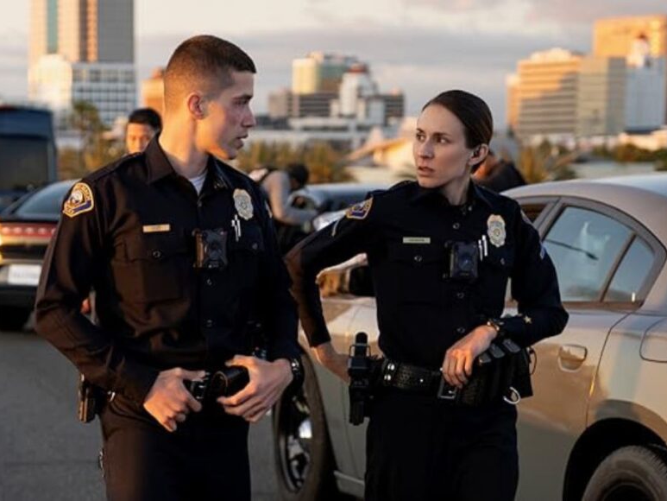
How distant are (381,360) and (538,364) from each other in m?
1.01

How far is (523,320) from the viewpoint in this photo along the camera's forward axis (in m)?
4.33

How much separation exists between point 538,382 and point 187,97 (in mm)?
1932

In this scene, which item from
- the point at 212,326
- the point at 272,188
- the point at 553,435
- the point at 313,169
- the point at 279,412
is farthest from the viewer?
the point at 313,169

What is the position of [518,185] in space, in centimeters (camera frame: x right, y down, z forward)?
(145, -51, 1198)

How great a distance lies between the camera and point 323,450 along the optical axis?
21.7 ft

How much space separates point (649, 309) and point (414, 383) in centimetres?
105

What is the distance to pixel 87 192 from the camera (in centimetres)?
380

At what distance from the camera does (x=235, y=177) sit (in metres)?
4.04

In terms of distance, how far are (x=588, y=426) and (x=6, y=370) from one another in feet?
27.0

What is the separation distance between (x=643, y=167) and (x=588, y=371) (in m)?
61.3

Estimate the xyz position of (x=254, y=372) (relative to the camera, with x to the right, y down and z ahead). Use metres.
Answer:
(-0.20, 0.30, 3.77)

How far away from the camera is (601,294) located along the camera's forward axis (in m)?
5.31

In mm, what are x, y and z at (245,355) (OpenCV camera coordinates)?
(-225, 268, 3902)

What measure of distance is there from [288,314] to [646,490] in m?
1.40

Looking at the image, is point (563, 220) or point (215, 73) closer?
point (215, 73)

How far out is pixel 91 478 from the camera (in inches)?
314

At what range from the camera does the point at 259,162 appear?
159ft

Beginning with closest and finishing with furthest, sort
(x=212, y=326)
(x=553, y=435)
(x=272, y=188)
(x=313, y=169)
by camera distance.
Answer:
(x=212, y=326), (x=553, y=435), (x=272, y=188), (x=313, y=169)

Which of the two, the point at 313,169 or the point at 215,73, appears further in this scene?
the point at 313,169

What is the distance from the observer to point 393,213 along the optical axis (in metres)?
4.43

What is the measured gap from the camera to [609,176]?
19.6 feet
